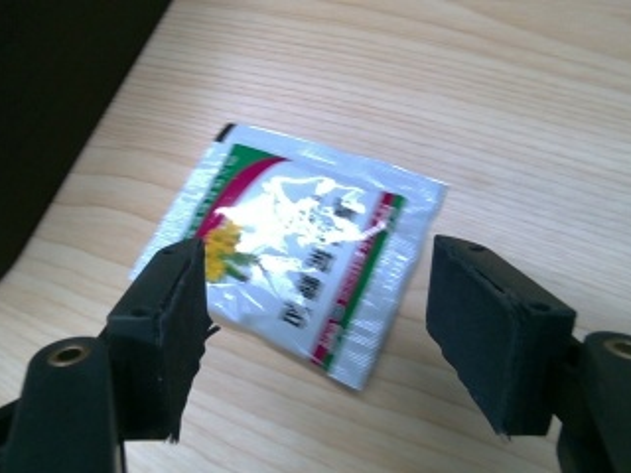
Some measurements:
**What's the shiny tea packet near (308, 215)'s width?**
8.3 centimetres

